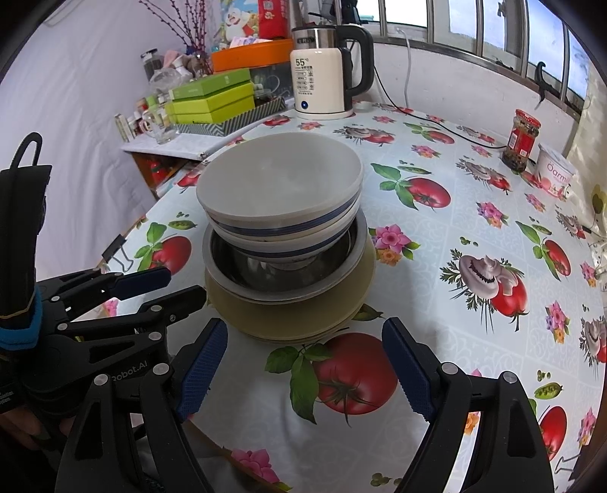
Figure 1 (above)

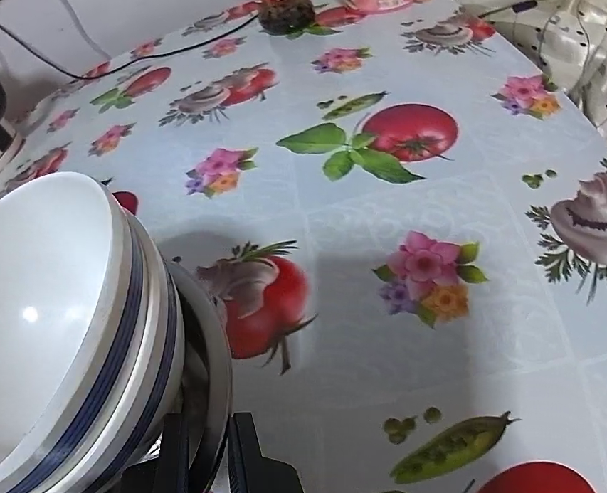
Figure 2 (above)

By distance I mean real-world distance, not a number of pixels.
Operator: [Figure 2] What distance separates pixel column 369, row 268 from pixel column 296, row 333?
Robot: 5.2 cm
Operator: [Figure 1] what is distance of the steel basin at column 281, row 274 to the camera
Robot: 18.8 cm
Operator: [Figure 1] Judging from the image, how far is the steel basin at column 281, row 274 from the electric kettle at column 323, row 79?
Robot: 45.2 cm
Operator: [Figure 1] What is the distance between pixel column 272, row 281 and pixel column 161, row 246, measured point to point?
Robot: 18.9 cm
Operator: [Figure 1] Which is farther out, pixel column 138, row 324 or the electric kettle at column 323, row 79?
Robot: the electric kettle at column 323, row 79
